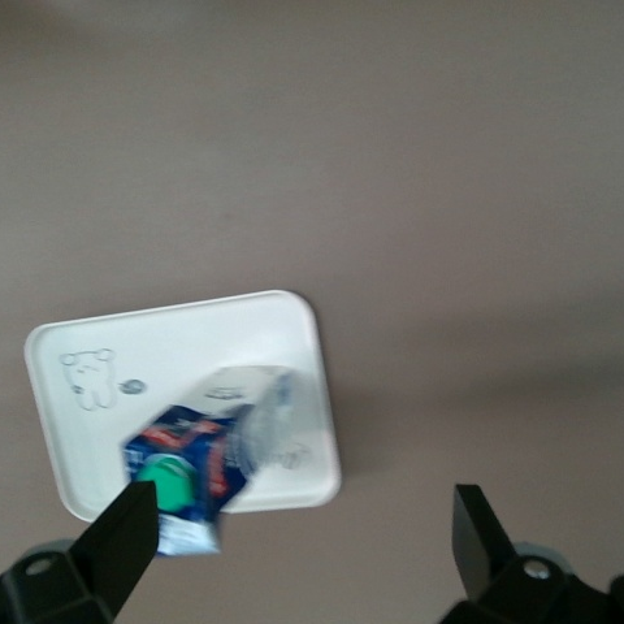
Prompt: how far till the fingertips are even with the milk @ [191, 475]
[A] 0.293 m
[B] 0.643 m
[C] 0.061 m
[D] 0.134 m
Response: D

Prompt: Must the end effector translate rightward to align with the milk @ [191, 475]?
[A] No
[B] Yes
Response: A

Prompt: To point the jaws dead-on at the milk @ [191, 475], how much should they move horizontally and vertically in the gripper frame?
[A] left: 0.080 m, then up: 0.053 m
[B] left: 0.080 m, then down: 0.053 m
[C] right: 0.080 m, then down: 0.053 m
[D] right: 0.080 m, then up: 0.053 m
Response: B

